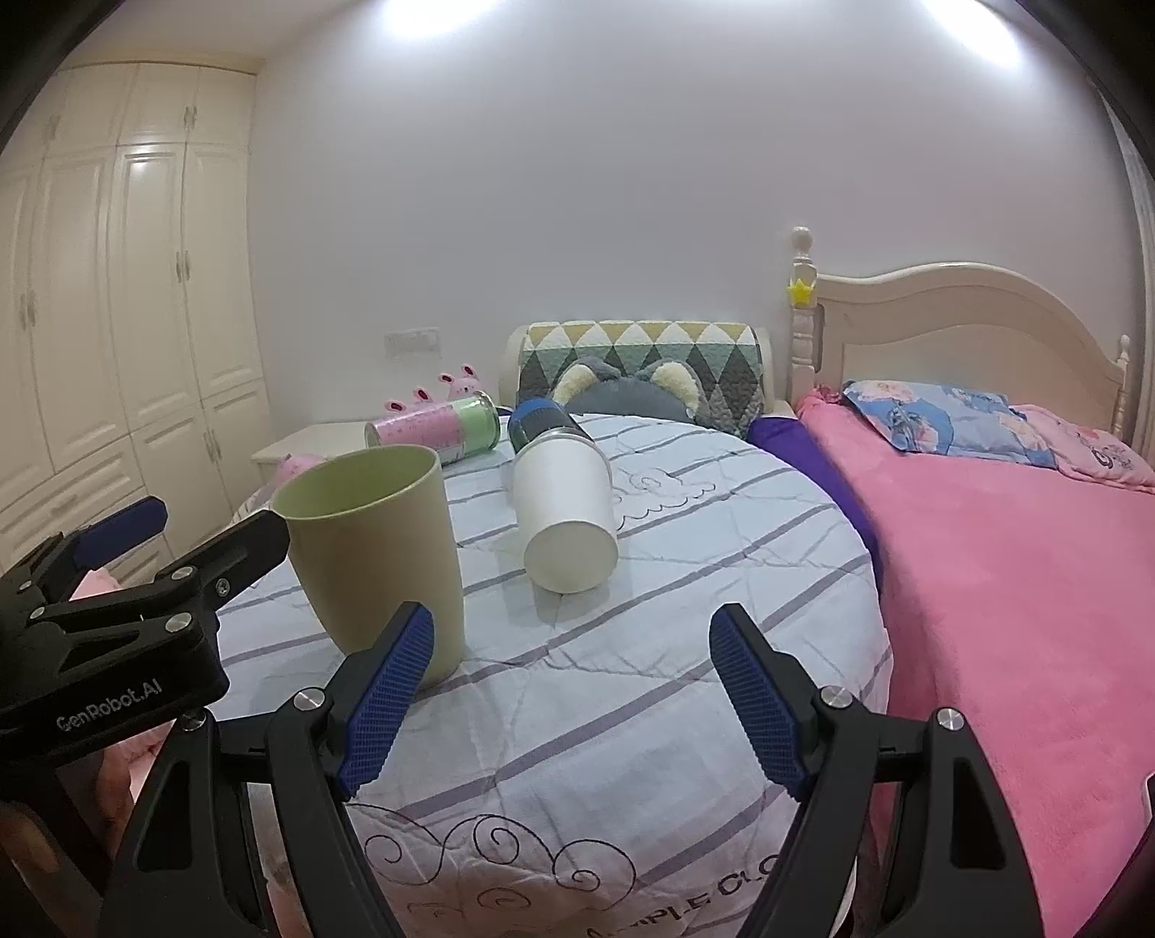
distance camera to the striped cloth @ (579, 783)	13.8 centimetres.
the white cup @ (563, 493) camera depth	24.7 centimetres.
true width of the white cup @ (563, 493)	5.4 centimetres.
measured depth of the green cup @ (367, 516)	14.2 centimetres.
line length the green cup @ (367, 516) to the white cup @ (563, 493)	12.5 centimetres.
